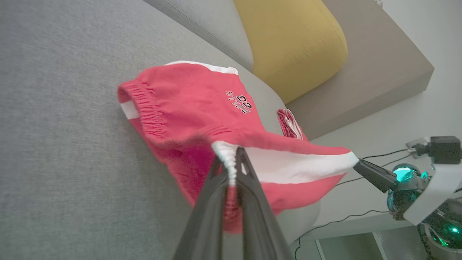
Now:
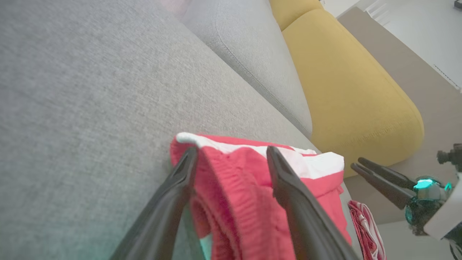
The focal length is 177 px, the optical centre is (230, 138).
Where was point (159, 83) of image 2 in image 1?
[68, 15]
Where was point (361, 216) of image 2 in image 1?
[285, 118]
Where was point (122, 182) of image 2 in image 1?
[56, 71]
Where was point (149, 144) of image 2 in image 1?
[69, 52]
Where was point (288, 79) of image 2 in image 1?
[219, 11]
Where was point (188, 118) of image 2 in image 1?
[97, 38]
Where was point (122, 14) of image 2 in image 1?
out of view
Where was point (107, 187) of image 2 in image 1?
[47, 73]
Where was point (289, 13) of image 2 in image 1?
out of view
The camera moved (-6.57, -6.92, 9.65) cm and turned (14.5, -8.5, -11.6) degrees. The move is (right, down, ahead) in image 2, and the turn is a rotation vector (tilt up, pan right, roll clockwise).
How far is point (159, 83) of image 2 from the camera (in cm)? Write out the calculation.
Same point in image 1: (68, 15)
Lens distortion: too large to triangulate
Estimated depth ≈ 14.0 cm
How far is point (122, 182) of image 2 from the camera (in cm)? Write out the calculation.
Same point in image 1: (56, 71)
Lens distortion: too large to triangulate
Estimated depth ≈ 9.1 cm
